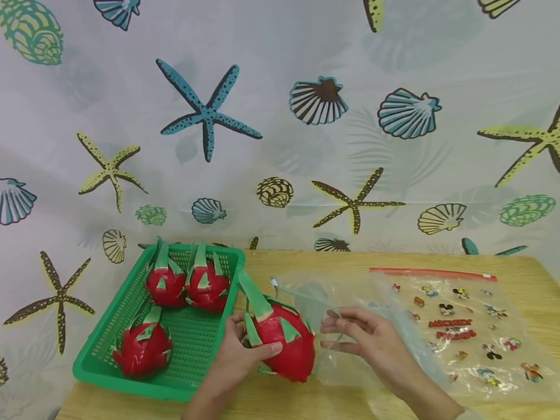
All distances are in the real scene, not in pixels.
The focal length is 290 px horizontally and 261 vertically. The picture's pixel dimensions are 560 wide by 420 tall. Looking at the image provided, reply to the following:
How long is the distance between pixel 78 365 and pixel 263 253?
48.5 cm

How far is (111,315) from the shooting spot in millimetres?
573

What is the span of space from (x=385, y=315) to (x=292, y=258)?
26.2 centimetres

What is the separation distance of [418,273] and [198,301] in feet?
1.68

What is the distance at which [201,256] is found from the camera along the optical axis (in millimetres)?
661

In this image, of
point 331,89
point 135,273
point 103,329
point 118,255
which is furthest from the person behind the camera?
point 118,255

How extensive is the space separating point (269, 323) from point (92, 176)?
46.1cm

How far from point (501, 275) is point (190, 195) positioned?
0.73 m

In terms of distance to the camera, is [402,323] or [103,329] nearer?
[103,329]

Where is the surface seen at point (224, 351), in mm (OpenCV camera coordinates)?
(-85, 237, 435)

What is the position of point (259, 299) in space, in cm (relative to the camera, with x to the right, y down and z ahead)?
(-3.4, 15.5, 45.9)

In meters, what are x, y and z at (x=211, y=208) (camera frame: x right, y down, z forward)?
(-0.165, -0.004, 0.685)

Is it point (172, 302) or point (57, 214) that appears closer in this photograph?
point (57, 214)

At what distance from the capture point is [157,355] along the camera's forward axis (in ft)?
1.74

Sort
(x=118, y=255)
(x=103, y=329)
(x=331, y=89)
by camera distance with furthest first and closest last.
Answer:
(x=118, y=255) > (x=103, y=329) > (x=331, y=89)

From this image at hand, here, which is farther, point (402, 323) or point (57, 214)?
point (402, 323)

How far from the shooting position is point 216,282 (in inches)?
24.82

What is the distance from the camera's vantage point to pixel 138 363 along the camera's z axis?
504 millimetres

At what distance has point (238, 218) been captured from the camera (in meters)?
0.74

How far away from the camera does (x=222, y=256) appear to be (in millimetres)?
663

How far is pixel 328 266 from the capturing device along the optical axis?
76.6 cm

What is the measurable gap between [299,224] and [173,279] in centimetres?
33.4

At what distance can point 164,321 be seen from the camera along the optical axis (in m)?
0.65
